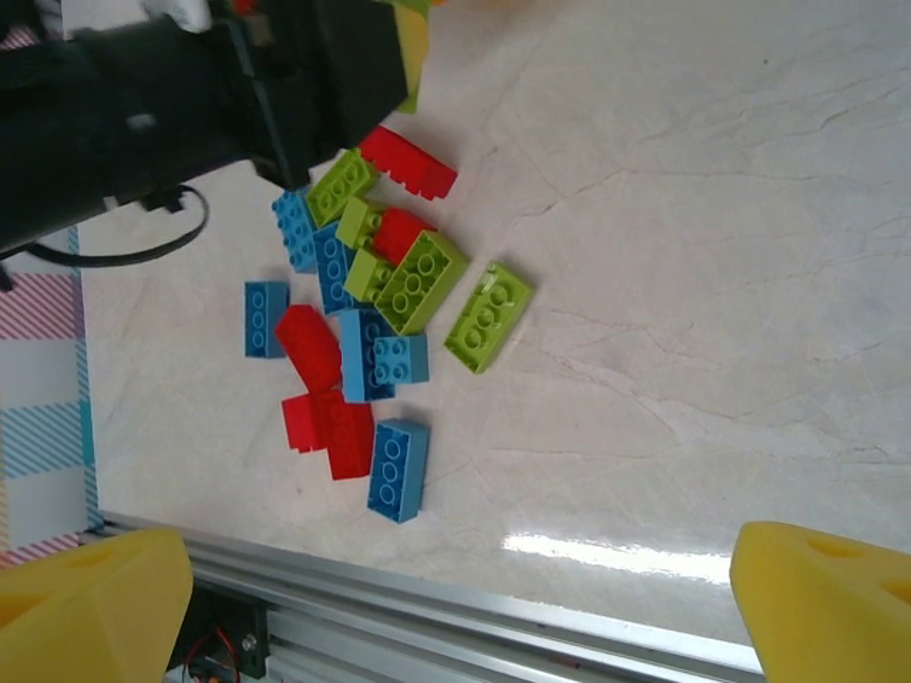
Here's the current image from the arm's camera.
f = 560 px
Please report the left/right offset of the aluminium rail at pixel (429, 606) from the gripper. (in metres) 0.017 to the left
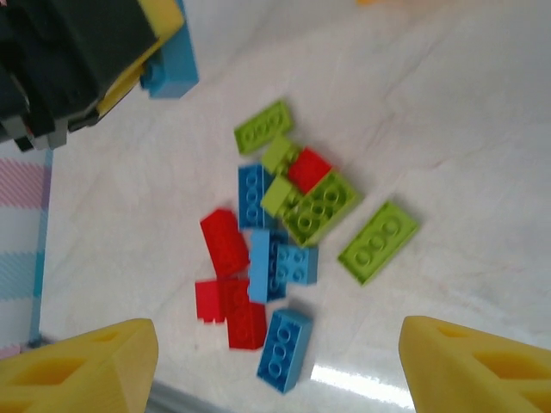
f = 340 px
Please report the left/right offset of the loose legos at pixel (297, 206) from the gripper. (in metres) 0.020 to the right
